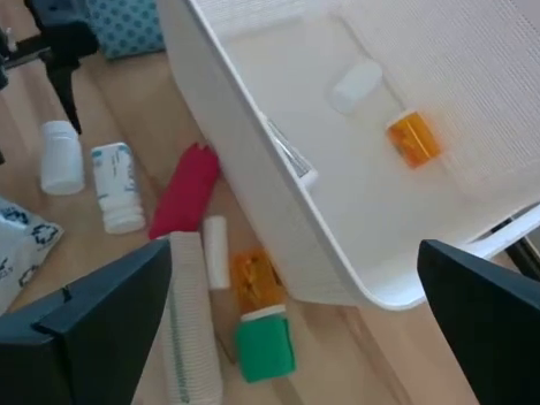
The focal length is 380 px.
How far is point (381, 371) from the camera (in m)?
0.404
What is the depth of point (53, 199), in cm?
40.1
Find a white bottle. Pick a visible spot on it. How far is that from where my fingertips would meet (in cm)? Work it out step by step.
Where the fingertips would meet: pixel (306, 262), depth: about 10.9 cm
White bottle: pixel (119, 199), depth: about 36.6 cm
Forward = object depth - fingertip depth = 36.6 - 10.9 = 25.7 cm
Right of the fingertips: about -15.7 cm
Down from the fingertips: about -1.7 cm
Distance = sqrt(forward^2 + right^2 + down^2) = sqrt(25.7^2 + (-15.7)^2 + (-1.7)^2) = 30.2 cm
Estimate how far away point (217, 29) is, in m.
0.461
